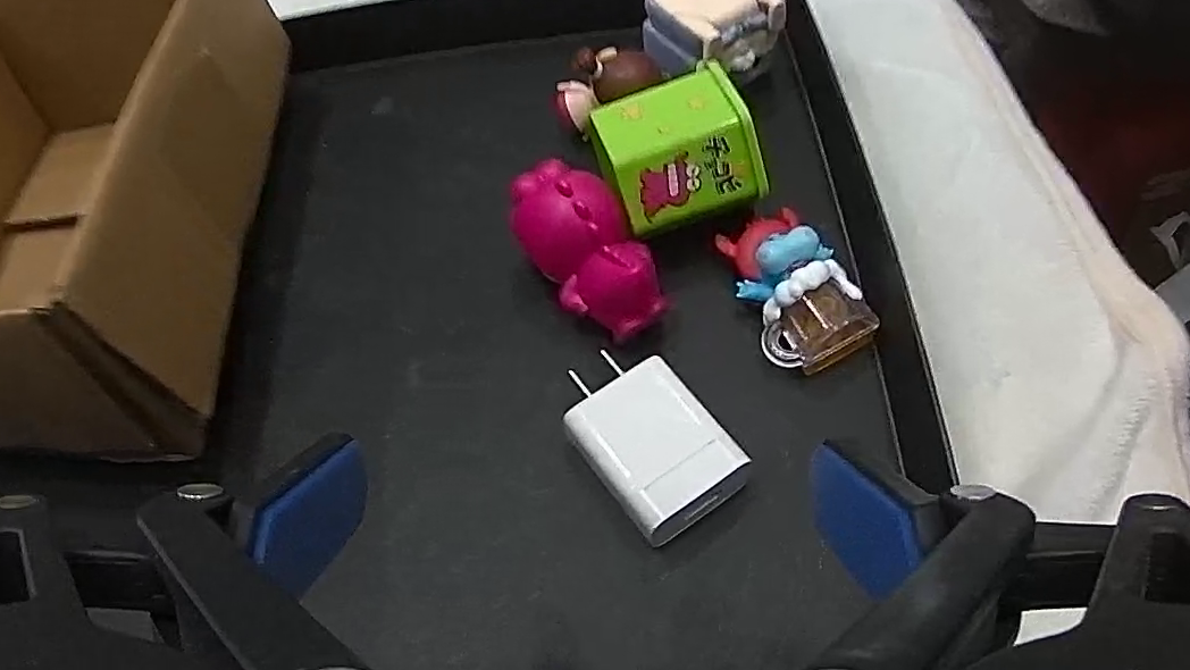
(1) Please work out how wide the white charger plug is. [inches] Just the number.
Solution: 1.9
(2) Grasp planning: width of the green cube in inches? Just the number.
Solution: 2.1
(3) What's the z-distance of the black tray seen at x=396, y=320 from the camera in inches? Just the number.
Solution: 11.9
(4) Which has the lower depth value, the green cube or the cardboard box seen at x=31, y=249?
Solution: green cube
